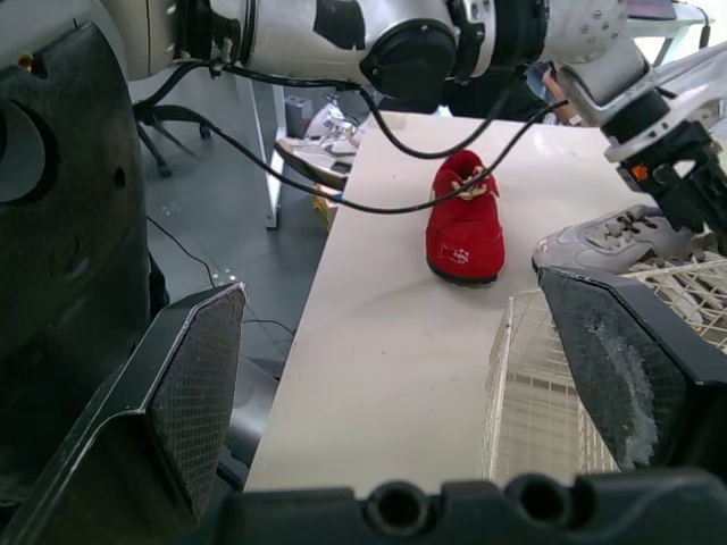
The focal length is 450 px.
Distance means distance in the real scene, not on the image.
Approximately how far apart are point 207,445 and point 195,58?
290 millimetres

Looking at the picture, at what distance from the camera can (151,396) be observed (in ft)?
0.200

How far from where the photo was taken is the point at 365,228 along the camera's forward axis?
1.616 feet

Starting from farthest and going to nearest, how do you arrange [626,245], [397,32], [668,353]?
[626,245] → [397,32] → [668,353]

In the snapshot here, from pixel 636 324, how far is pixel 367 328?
0.335m

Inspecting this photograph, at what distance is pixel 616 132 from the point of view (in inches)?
13.97

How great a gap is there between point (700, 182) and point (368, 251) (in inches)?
11.38

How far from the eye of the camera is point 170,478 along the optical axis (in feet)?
0.213

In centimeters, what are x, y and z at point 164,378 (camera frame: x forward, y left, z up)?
(6.4, 2.9, -1.5)

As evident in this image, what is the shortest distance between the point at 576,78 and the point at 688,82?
0.254 feet

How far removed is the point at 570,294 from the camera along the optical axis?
0.300 feet

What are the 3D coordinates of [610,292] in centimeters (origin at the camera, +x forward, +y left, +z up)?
(7.7, -4.3, -0.3)

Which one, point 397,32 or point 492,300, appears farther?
point 492,300

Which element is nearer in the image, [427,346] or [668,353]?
[668,353]

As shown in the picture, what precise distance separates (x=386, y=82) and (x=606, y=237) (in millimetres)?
255

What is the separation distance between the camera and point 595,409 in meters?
0.081

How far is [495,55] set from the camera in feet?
1.053

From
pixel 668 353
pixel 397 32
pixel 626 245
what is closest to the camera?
pixel 668 353

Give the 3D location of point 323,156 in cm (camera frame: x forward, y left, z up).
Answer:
(109.6, 10.5, 29.0)

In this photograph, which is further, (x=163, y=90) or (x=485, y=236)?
(x=485, y=236)

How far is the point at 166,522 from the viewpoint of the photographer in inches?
2.60

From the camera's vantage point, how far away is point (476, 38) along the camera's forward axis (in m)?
0.306

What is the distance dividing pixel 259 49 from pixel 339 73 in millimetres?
55
